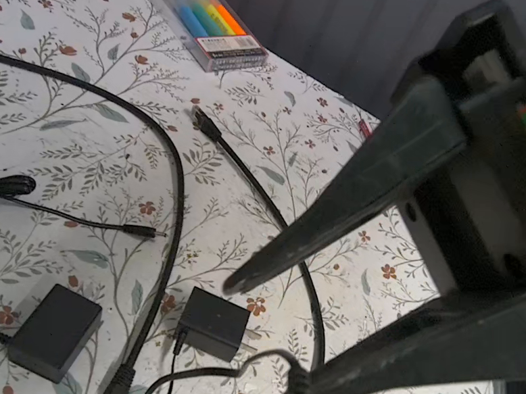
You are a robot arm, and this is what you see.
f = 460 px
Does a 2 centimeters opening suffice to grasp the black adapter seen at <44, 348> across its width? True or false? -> false
